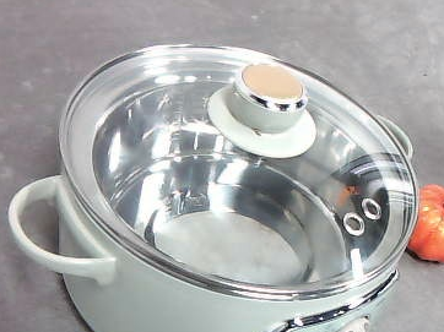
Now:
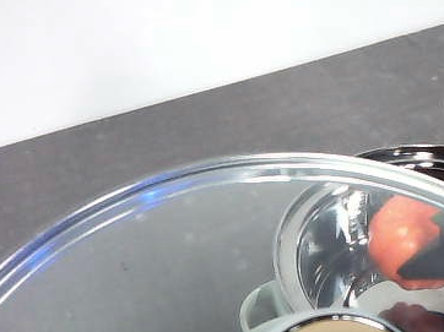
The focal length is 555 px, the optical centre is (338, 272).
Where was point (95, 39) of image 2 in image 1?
out of view
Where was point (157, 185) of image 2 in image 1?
out of view
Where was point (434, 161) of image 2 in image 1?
hidden
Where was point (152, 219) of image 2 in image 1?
out of view
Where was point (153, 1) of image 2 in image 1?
out of view
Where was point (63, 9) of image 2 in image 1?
out of view
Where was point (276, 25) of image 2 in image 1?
out of view
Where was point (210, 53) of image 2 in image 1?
out of view
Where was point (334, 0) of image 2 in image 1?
out of view
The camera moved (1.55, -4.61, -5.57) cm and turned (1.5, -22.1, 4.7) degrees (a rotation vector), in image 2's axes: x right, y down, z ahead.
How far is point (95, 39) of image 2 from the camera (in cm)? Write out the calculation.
Match in image 1: out of view, so can't triangulate
Depth ≈ 72.6 cm
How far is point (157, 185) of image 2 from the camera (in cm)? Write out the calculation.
Match in image 1: out of view, so can't triangulate
Depth ≈ 18.9 cm
